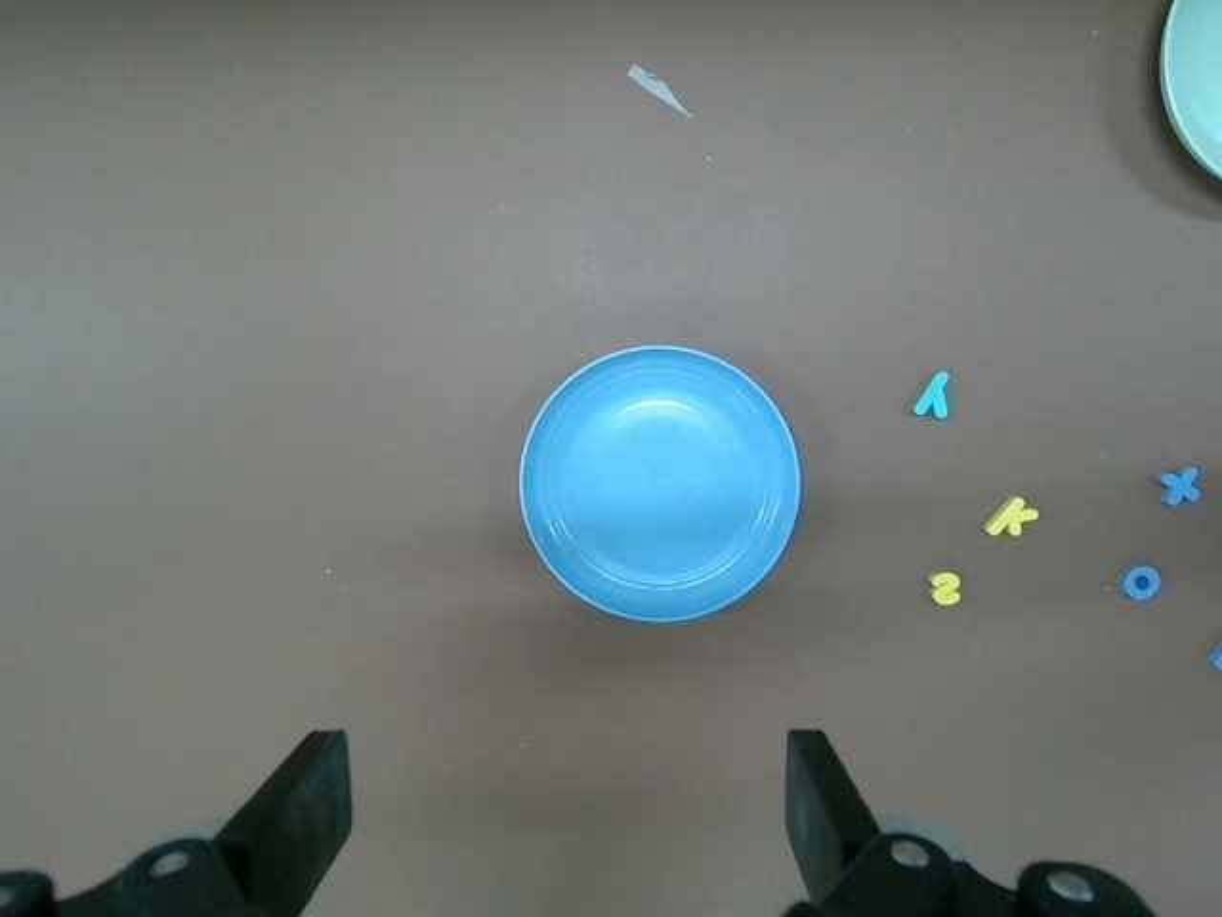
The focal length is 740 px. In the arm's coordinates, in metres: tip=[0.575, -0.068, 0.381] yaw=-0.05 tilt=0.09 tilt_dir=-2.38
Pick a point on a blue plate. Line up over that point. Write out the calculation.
Blue plate: pixel (659, 486)
Where the gripper would land: (636, 470)
Gap right in the image ≈ 0.017 m
Gap up in the image ≈ -0.012 m
Image right, in the arm's axes = (cos(yaw), sin(yaw)) = (cos(-0.05), sin(-0.05)) = (0.999, -0.050)
Image up, in the arm's axes = (-sin(yaw), cos(yaw)) = (0.050, 0.999)
Move = gap right · image right + gap up · image up = 0.017 · (0.999, -0.050) + (-0.012) · (0.050, 0.999) = (0.016, -0.013) m
New position = tip + move = (0.575, -0.068) + (0.016, -0.013) = (0.591, -0.081) m
Distance to move = √(0.016² + (-0.013)²) = 0.021 m
Lined up before the move (within 0.02 m)? 0.021 ≥ 0.02, so no
